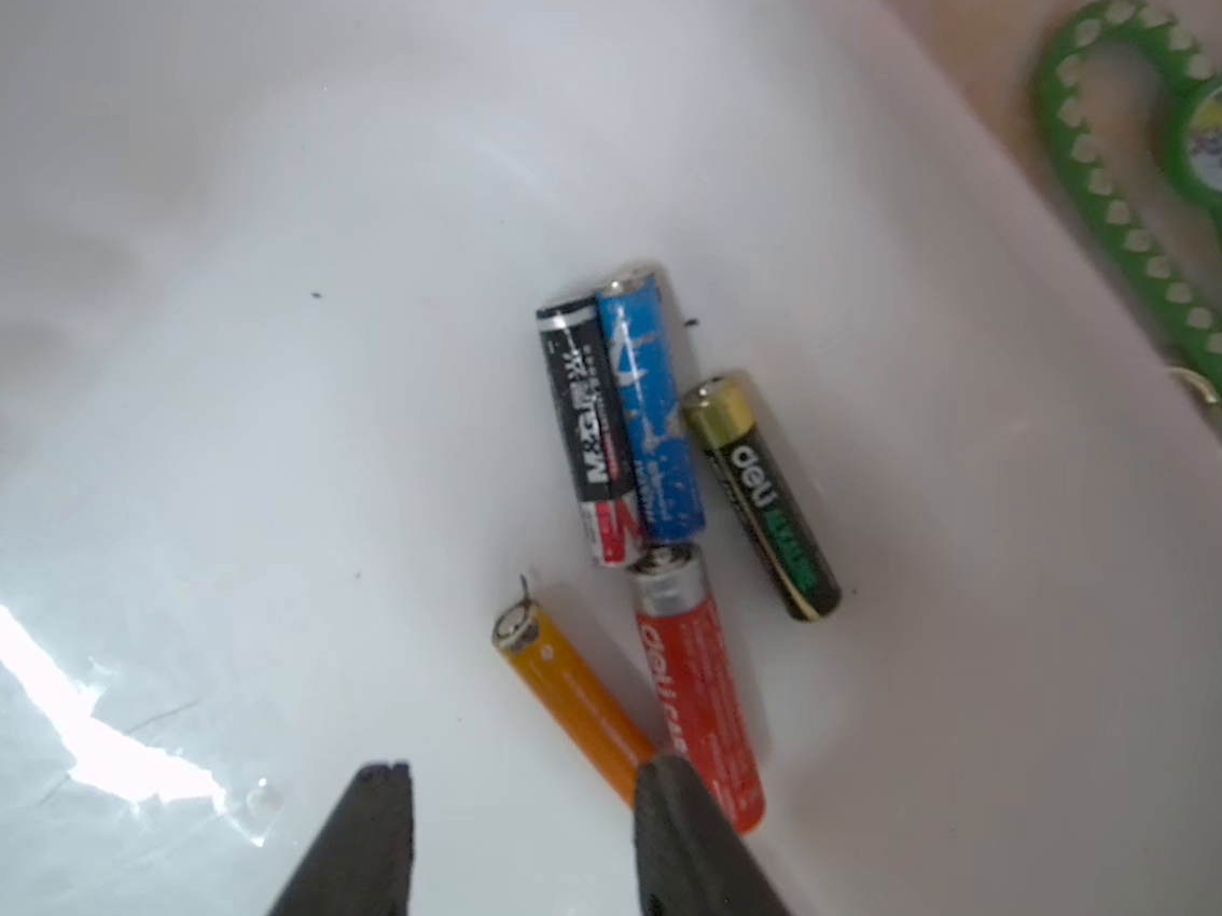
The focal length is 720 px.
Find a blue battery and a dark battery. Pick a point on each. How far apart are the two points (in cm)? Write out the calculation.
Blue battery: pixel (670, 500), depth ≈ 12.3 cm
Dark battery: pixel (569, 324), depth ≈ 12.0 cm
Gap across the image ≈ 3.3 cm
Depth gap = 12.3 − 12.0 = 0.3 cm
Straight-line distance = √(gap across the image² + depth gap²) = √(3.3² + 0.3²) = 3.3 cm
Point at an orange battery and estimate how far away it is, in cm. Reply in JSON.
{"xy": [533, 648], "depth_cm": 12.5}
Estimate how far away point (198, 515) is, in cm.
12.2
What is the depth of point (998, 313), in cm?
13.8
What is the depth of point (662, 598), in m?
0.124
